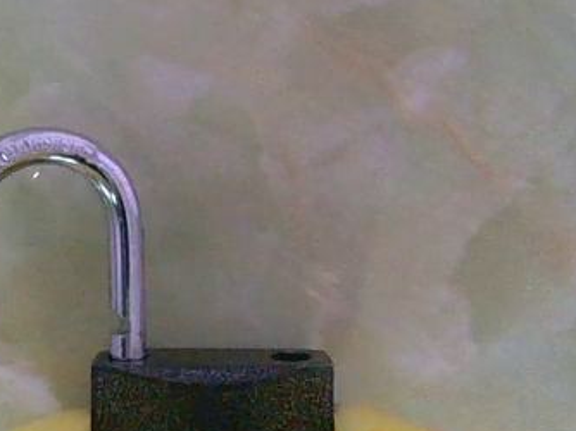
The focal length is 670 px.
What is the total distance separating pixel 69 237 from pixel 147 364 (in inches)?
0.87

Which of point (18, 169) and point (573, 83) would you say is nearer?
point (18, 169)

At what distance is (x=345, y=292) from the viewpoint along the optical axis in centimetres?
10.2

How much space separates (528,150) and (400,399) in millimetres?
42

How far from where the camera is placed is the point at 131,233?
0.290 feet

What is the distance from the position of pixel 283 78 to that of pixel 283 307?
34mm

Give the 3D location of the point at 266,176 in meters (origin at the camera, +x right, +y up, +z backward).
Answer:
(-0.003, 0.006, -0.099)

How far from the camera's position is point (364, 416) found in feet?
0.30

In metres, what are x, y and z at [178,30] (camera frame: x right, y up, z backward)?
(-0.016, 0.027, -0.096)

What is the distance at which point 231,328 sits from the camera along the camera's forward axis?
0.323ft

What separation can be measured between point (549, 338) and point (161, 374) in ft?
0.20

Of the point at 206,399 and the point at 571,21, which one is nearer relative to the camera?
the point at 206,399

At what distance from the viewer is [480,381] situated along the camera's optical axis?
0.347ft

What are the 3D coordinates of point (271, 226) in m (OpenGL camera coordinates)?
(-0.003, -0.002, -0.099)

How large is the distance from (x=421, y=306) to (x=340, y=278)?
0.01m

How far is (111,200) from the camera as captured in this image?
0.09 metres

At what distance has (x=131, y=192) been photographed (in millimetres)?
89

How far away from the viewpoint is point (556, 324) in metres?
0.11

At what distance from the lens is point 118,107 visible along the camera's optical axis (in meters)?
0.09

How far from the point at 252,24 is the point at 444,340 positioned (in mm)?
55
